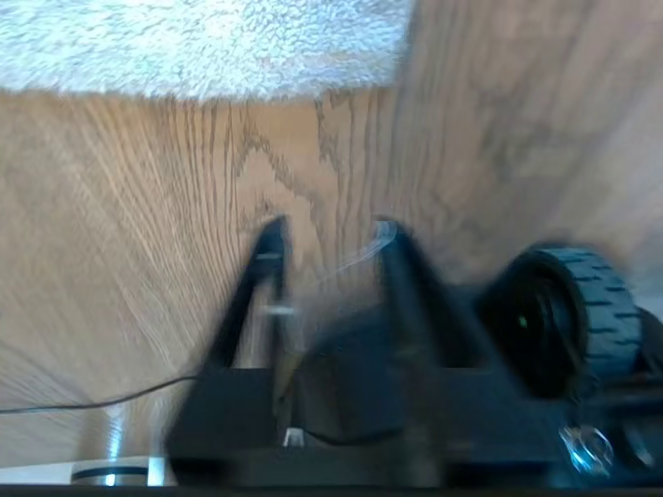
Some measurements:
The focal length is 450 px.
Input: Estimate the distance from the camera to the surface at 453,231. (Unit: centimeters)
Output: 52.6 centimeters.
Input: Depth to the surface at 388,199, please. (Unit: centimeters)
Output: 46.8 centimeters.
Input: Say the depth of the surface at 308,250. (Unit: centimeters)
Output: 51.2 centimeters.
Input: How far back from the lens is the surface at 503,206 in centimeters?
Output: 50.2 centimeters.
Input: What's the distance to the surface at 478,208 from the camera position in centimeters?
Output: 50.0 centimeters.
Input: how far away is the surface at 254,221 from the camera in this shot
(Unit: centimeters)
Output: 46.3 centimeters.
